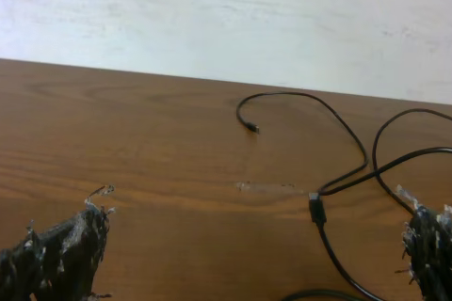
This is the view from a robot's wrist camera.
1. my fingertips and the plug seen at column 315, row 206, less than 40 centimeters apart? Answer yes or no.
yes
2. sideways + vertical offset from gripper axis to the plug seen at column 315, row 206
right: 7.4 centimeters; down: 14.7 centimeters
